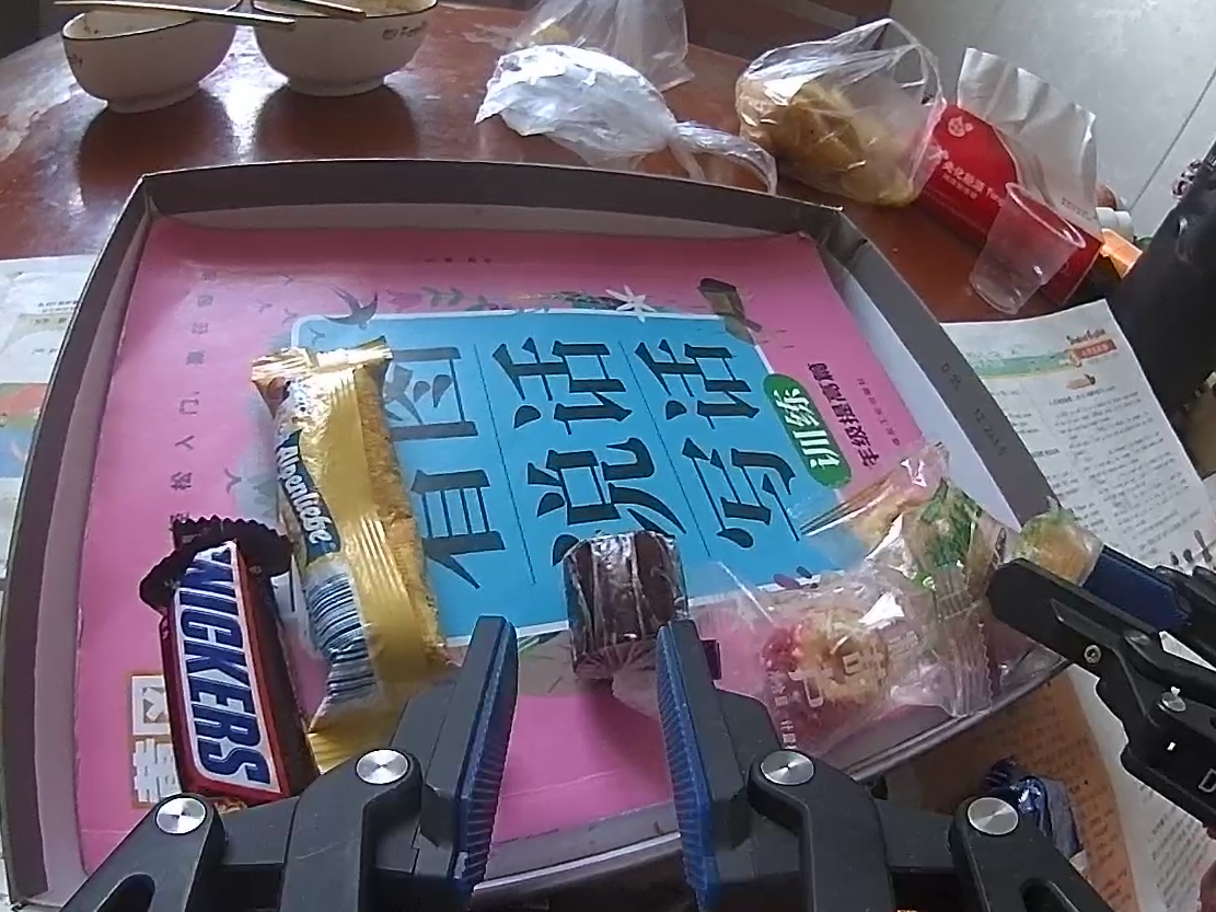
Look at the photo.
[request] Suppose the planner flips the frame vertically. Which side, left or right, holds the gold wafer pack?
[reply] Left.
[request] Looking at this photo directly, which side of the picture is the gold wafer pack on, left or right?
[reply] Left.
